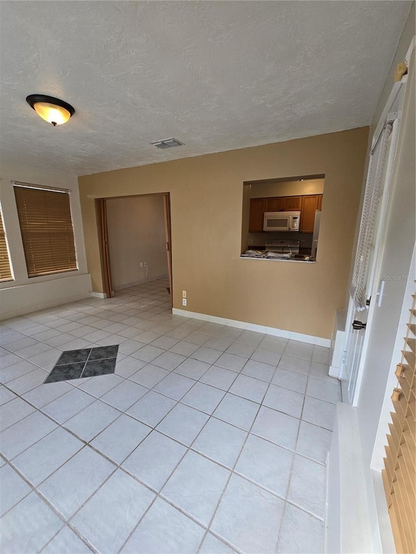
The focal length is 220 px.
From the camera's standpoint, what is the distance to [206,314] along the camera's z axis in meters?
3.52

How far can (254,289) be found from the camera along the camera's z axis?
10.1 feet

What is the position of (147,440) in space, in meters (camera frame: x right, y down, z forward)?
(-0.41, 1.10, 1.49)

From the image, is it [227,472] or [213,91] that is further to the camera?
[213,91]

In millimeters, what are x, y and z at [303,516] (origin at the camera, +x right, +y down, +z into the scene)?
(475, 1186, 1106)

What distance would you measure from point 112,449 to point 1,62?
99.9 inches

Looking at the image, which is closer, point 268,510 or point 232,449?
point 268,510

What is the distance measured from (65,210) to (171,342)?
3.37 m

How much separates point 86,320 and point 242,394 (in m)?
2.73

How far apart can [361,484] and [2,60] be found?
9.46 ft

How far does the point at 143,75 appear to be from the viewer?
152 centimetres

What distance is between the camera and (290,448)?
145 centimetres

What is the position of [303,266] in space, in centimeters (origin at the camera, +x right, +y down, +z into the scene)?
(116, -13, 272)

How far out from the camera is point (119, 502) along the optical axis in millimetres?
1153

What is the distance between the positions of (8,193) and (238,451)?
4.51 meters

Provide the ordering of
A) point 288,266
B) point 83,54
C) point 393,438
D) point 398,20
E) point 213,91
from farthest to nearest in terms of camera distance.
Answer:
point 288,266 > point 213,91 > point 83,54 > point 398,20 > point 393,438

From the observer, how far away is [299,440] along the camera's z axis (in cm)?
150

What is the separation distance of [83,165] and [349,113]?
369cm

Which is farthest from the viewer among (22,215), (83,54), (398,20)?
(22,215)

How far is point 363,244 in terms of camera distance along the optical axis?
5.40 ft

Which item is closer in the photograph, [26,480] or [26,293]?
[26,480]

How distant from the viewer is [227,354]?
2.56 meters

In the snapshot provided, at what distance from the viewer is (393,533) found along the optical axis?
630 millimetres
